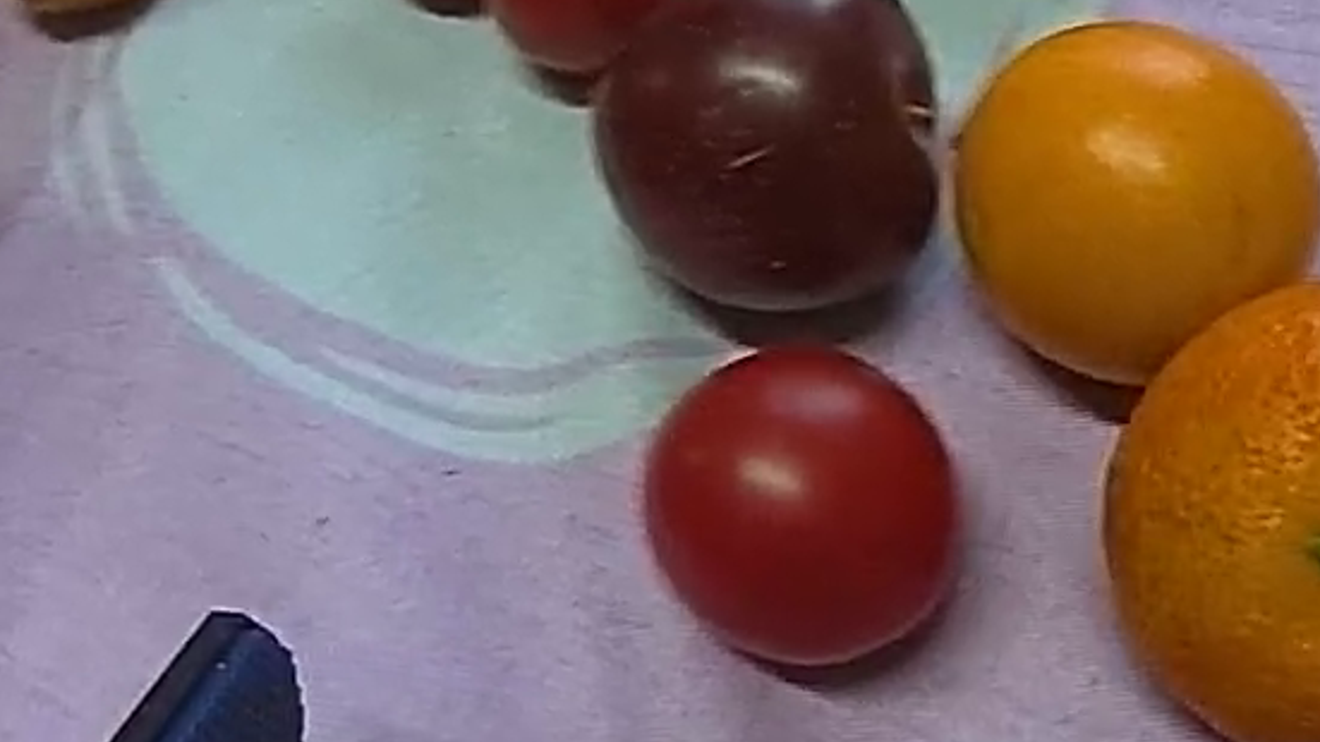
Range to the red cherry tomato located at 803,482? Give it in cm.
Its depth is about 13.0 cm.
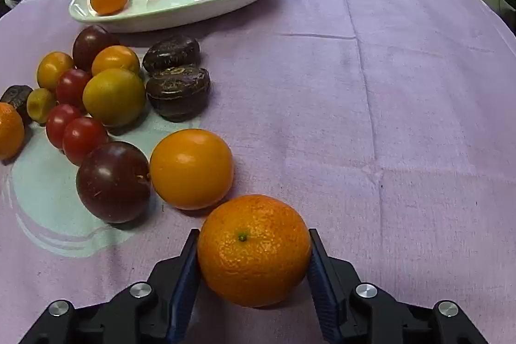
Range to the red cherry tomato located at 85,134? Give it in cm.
Its depth is about 13.6 cm.
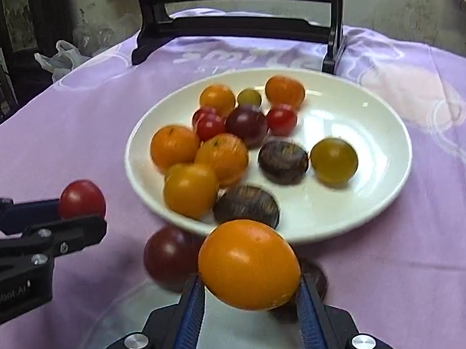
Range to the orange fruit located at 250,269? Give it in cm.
Its depth is about 10.7 cm.
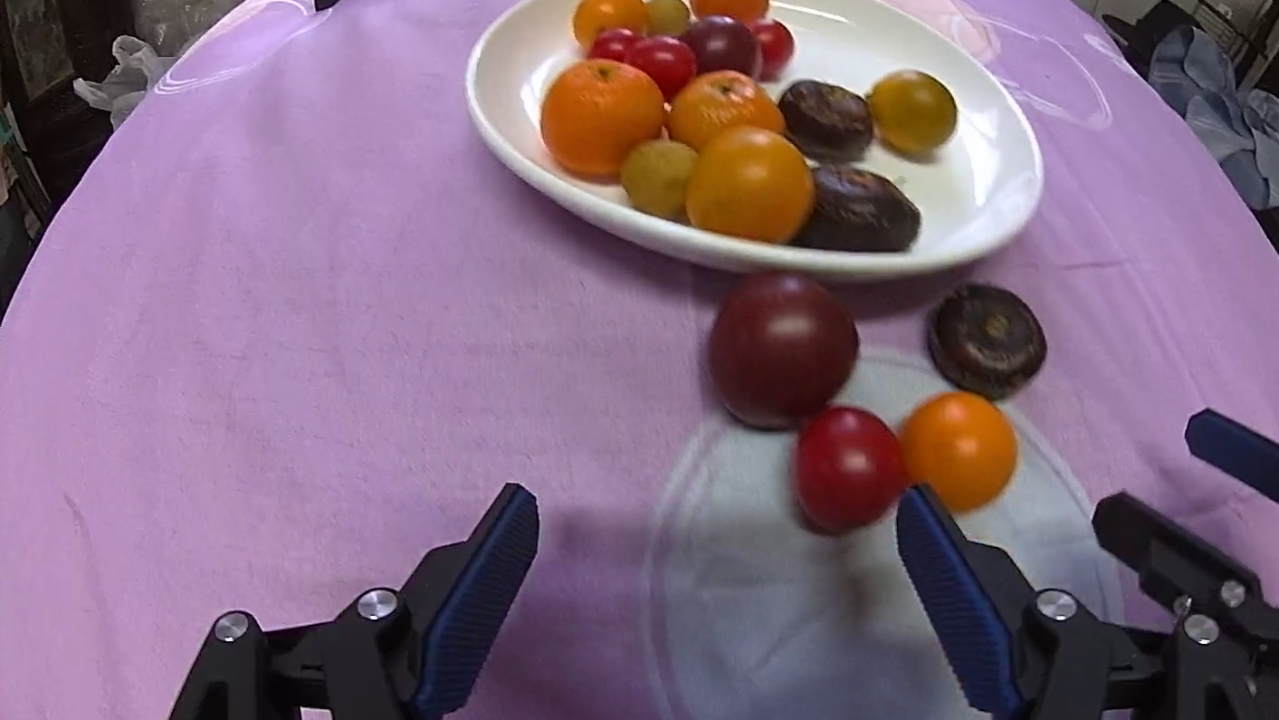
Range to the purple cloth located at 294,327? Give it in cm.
Its depth is about 15.1 cm.
